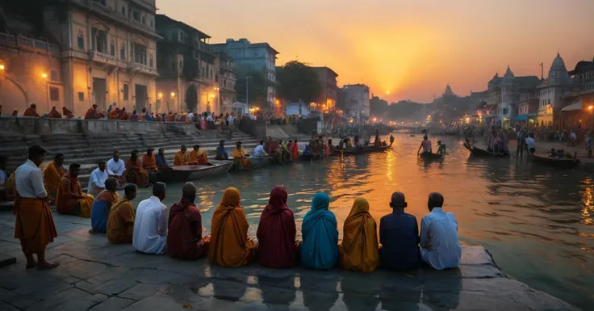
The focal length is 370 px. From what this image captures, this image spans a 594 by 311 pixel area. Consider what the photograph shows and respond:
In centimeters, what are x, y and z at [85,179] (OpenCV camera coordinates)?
(-758, 87, 1338)

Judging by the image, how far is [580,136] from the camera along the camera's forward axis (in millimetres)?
33969

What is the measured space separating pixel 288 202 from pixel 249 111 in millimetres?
52534

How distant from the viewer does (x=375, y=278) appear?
488cm

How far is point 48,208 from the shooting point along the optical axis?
17.3 ft

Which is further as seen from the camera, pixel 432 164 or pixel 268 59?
pixel 268 59

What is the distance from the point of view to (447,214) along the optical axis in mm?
5227

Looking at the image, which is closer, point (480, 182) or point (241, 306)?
point (241, 306)

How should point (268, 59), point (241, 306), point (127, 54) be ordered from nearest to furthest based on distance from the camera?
1. point (241, 306)
2. point (127, 54)
3. point (268, 59)

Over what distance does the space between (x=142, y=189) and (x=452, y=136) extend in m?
70.5

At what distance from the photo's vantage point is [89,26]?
30.7m

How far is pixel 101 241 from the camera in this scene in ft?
21.3

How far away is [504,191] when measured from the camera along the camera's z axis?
1445cm

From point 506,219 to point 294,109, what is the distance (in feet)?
219

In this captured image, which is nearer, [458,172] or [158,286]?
[158,286]

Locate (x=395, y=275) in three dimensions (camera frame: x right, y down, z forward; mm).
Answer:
(1311, 1594, 4953)

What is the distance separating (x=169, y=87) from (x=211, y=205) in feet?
119

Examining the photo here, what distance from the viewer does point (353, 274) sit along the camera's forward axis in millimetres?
5027

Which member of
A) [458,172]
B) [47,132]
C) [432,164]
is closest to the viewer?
[47,132]

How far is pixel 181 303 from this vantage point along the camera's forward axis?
418 cm

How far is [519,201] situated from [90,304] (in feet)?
42.5

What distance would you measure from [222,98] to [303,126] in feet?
44.8

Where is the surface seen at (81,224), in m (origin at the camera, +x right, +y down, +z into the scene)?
(-4.53, 1.44, 7.84)
